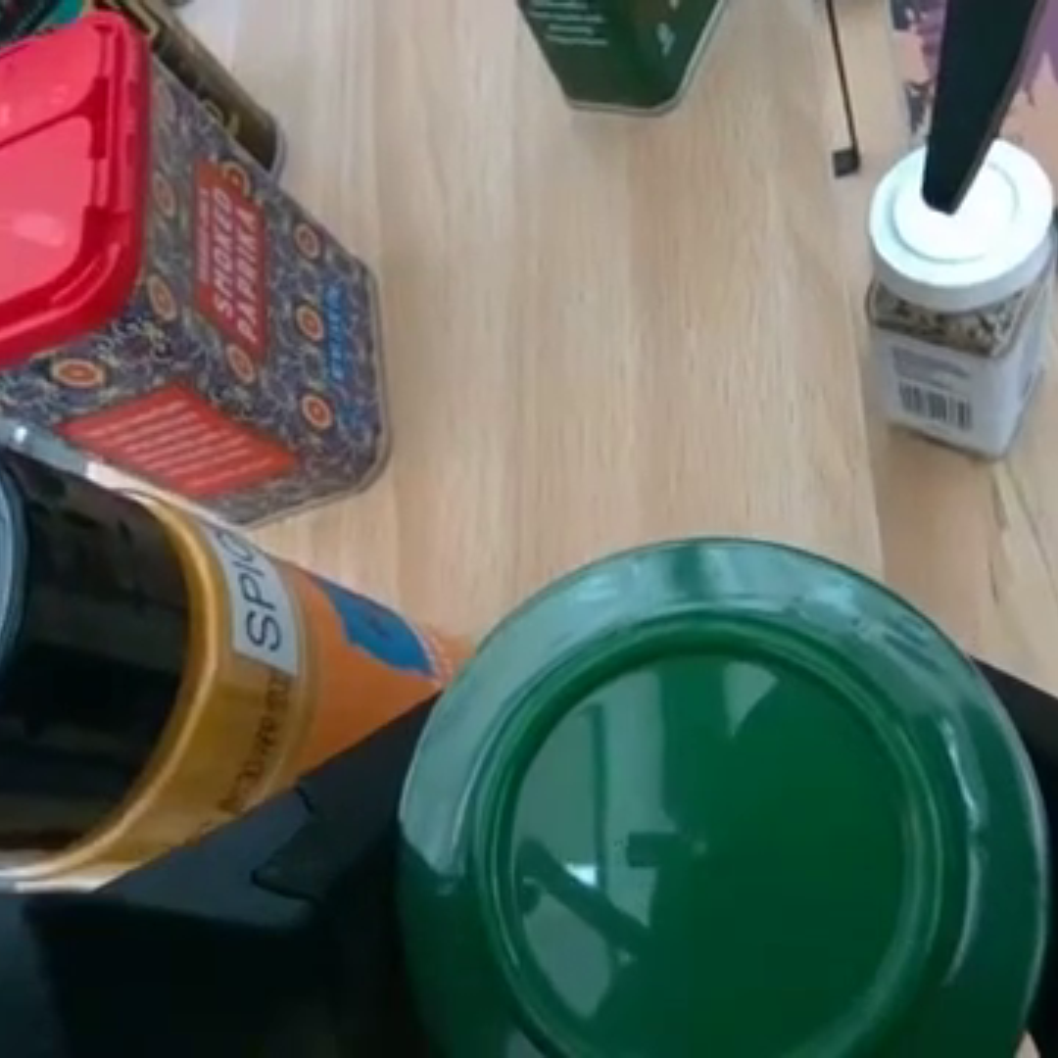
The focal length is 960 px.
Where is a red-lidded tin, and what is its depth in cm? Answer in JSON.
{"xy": [133, 298], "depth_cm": 15.1}
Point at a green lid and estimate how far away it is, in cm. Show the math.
Location: (721, 871)
Edge pixels: (404, 799), (1035, 799)
Size in pixels = 1035 − 404 = 631 px
True size ≈ 4.7 cm
Distance = focal length × true size / size in pixels = 960 × 4.7 / 631 = 7.2 cm
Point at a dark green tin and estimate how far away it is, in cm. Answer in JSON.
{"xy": [624, 45], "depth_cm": 20.8}
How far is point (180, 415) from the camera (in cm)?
17.4
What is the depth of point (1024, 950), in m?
0.067
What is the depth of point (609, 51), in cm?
20.9
